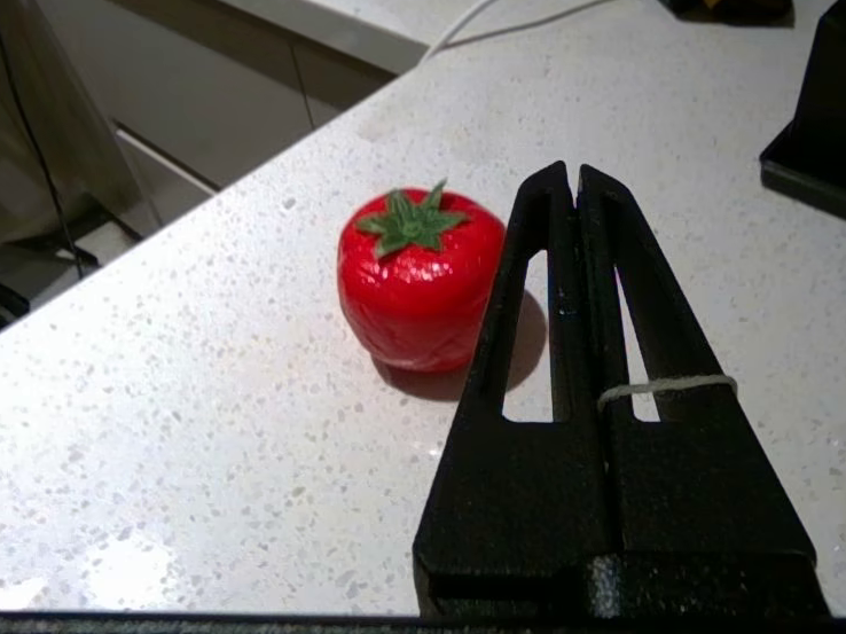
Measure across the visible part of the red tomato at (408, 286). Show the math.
True span ≈ 7.5 cm
Endpoints: (387, 365), (436, 187)
Span in pixels = √((436 - 387)² + (365 - 187)²) = 185 px
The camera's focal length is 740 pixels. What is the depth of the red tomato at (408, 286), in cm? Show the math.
Depth = focal length · true span / span in pixels = 740 · 7.5 / 185 = 30.0 cm
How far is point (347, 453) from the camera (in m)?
0.296
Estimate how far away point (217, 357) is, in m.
0.333
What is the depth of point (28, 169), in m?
1.501
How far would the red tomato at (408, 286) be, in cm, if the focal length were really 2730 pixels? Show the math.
Depth = focal length · true span / span in pixels = 2730 · 7.5 / 185 = 110.7 cm
